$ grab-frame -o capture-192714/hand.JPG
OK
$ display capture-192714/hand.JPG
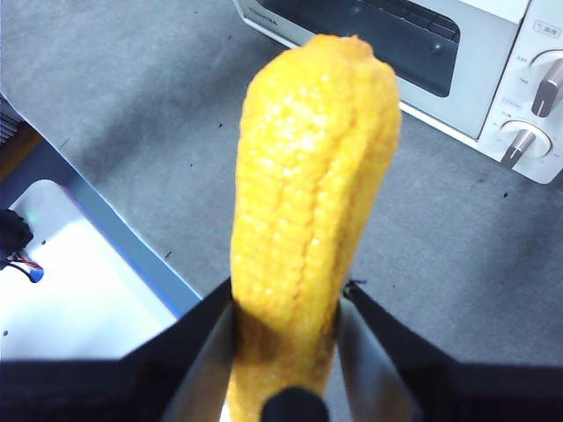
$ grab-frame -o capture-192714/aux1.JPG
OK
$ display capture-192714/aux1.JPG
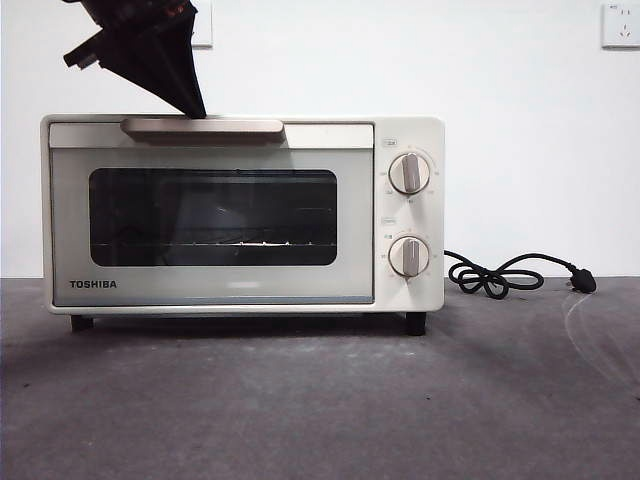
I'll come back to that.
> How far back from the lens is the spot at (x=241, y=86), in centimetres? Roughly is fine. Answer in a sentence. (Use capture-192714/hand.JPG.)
Along the camera's viewing axis, the spot at (x=241, y=86) is 48 cm out.
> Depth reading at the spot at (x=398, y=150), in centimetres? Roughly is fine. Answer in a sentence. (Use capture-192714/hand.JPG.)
The spot at (x=398, y=150) lies at roughly 40 cm from the camera.
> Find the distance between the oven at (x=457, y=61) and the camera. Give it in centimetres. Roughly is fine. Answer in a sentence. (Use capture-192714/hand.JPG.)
Along the camera's viewing axis, the oven at (x=457, y=61) is 28 cm out.
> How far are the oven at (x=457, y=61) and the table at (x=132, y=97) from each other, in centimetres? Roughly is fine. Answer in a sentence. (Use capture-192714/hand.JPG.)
The oven at (x=457, y=61) and the table at (x=132, y=97) sit about 40 cm from each other.
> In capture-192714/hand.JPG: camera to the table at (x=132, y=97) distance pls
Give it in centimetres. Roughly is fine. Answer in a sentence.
The range from the camera to the table at (x=132, y=97) is 51 cm.
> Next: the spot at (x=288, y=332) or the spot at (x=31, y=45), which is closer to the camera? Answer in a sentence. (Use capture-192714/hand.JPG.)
When the spot at (x=288, y=332) and the spot at (x=31, y=45) are compared by distance to the camera, the closer is the spot at (x=288, y=332).
